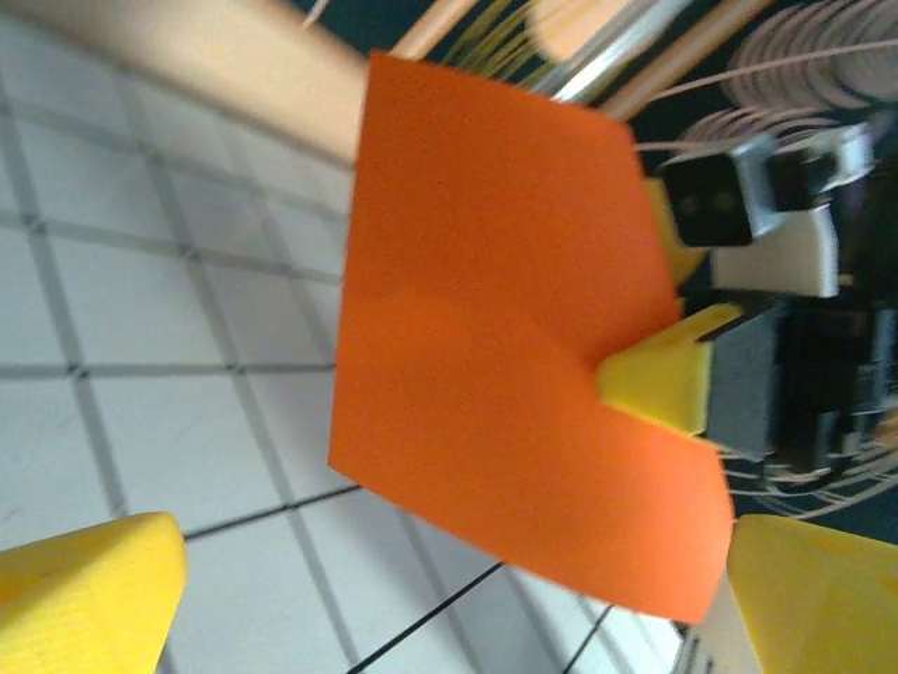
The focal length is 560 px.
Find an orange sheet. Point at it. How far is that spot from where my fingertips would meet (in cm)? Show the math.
Where the fingertips would meet: pixel (454, 542), depth ≈ 9.4 cm
Orange sheet: pixel (507, 267), depth ≈ 19.8 cm
Forward = object depth - fingertip depth = 19.8 - 9.4 = 10.4 cm
Right of the fingertips ≈ 2.0 cm
Down from the fingertips ≈ -6.0 cm
Distance = √(forward² + right² + down²) = √(10.4² + 2.0² + (-6.0)²) = 12.2 cm
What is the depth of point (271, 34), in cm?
54.9
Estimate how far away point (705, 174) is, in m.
0.228
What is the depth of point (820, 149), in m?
0.214
